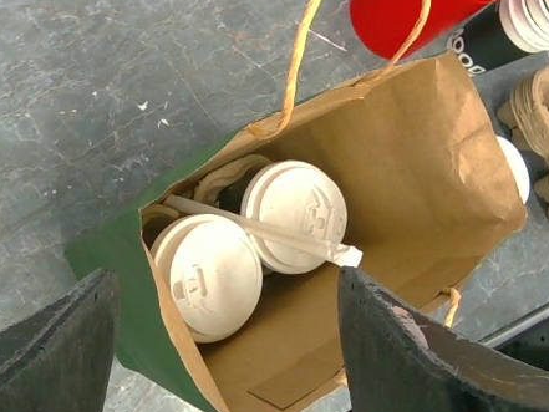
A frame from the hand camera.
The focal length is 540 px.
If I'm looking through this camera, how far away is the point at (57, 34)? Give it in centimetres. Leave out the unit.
48
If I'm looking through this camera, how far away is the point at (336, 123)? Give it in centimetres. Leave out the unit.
41
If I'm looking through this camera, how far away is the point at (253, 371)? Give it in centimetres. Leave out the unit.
30
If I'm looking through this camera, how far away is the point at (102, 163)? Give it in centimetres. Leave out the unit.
48
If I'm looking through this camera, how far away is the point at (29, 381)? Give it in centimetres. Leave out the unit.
8
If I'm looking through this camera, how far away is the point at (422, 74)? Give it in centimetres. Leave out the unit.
33
